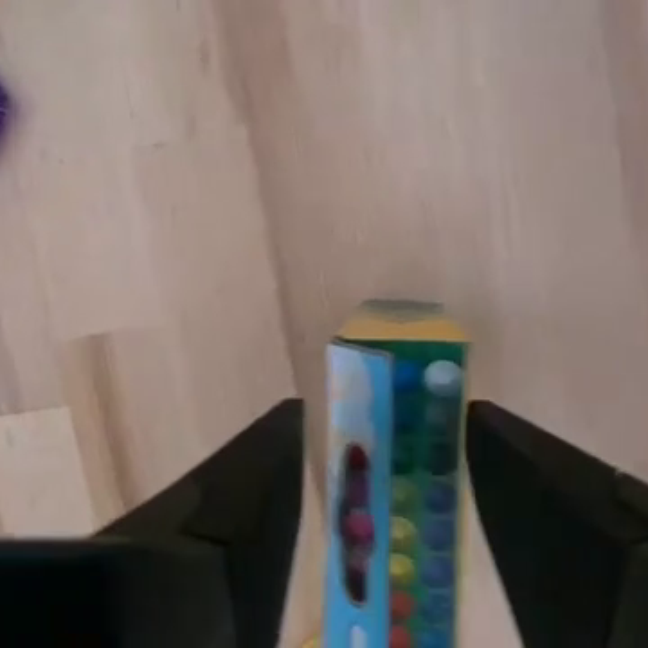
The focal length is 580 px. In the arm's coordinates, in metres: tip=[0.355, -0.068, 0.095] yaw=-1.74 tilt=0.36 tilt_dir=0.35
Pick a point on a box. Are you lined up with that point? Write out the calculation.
Box: at (396, 350)
Spot straight below the gripper: (391, 427)
Error right in the image ~ 0.000 m
Error up in the image ~ 0.015 m
Image right, in the arm's axes = (cos(yaw), sin(yaw)) = (cos(-1.74), sin(-1.74)) = (-0.168, -0.986)
Image up, in the arm's axes = (-sin(yaw), cos(yaw)) = (0.986, -0.168)
Move = error right * image right + error up * image up = 0.000 * (-0.168, -0.986) + 0.015 * (0.986, -0.168) = (0.015, -0.003) m
Goal = tip + move = (0.355, -0.068) + (0.015, -0.003) = (0.370, -0.071) m
Distance to move = sqrt(0.015**2 + (-0.003)**2) = 0.015 m
Lined up (within 0.02 m)? 0.015 < 0.02, so yes
